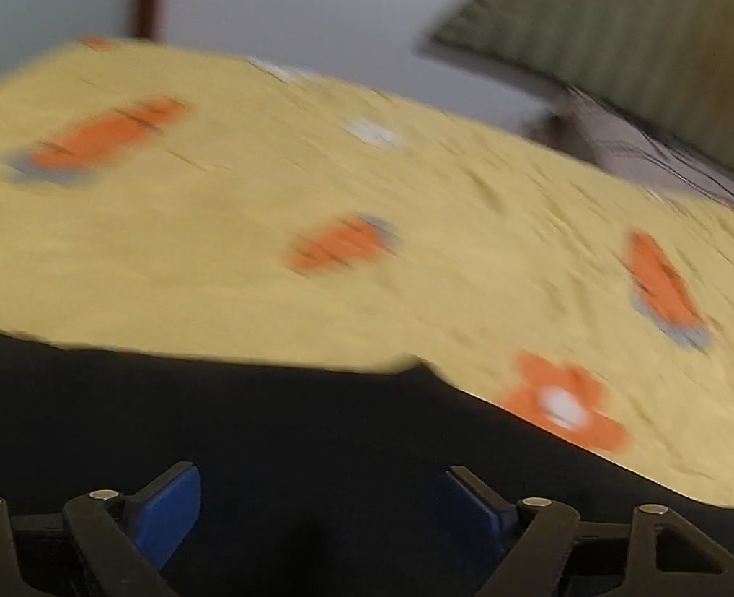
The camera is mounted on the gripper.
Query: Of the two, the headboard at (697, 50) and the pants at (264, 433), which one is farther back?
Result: The headboard.
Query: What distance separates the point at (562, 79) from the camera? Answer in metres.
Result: 1.230 metres.
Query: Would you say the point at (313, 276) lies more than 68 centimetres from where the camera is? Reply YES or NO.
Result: NO.
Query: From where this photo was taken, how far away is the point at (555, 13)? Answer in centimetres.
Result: 112.8 centimetres.
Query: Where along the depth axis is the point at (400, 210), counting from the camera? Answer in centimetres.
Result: 47.2 centimetres.
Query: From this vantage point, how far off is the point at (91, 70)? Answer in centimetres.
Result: 57.1 centimetres.
